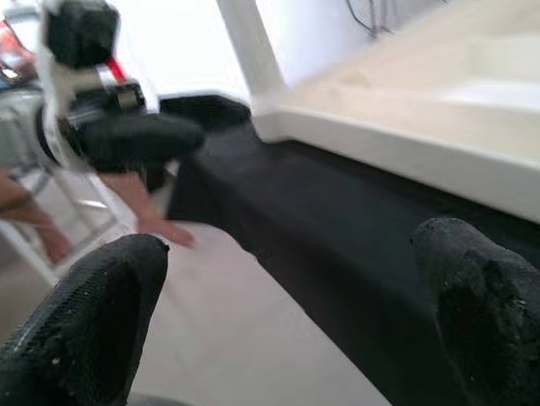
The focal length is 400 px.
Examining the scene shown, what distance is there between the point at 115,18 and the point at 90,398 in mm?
242

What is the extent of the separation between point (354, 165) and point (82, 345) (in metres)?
0.29

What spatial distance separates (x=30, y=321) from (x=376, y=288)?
18.1 centimetres

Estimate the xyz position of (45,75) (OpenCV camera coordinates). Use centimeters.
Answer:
(-13.9, -7.9, 23.7)

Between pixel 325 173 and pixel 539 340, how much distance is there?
0.28m

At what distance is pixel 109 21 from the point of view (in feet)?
0.78

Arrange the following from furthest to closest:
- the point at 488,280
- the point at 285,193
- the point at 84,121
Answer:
the point at 285,193, the point at 84,121, the point at 488,280

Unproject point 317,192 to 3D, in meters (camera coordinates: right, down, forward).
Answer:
(0.037, -0.008, 0.309)

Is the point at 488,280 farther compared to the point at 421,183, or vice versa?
the point at 421,183

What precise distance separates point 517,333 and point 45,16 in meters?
0.27

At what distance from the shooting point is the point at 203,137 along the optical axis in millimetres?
212

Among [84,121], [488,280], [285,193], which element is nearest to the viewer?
[488,280]

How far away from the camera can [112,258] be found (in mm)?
77

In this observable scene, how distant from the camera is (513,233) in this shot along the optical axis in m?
0.21

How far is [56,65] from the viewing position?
23.6 cm

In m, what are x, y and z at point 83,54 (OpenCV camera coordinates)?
(-0.114, -0.091, 0.236)

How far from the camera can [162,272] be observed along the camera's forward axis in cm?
9.8

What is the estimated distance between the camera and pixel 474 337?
76 mm

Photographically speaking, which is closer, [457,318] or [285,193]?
[457,318]

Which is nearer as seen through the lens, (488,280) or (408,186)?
(488,280)

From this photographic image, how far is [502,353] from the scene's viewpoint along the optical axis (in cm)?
6.9

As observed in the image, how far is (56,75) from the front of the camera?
23.7 centimetres
